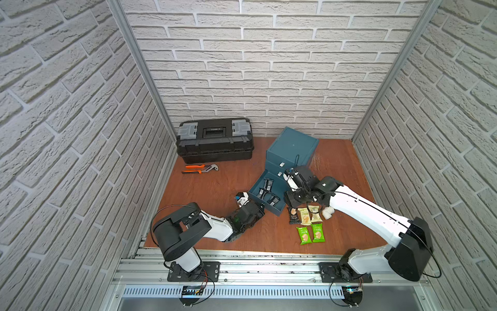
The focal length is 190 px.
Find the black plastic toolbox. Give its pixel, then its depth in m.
(210, 140), 0.987 m
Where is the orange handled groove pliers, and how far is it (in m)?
(203, 168), 1.075 m
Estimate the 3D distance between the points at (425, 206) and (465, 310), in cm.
33.1
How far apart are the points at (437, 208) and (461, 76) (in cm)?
45.9
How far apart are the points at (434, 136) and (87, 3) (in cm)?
128.6
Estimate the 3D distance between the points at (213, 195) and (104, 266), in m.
0.493
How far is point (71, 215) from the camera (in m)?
0.562
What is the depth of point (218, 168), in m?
1.074
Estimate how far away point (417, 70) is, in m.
0.786
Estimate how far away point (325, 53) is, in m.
0.858
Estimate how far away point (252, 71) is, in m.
0.929
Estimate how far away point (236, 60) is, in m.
0.886
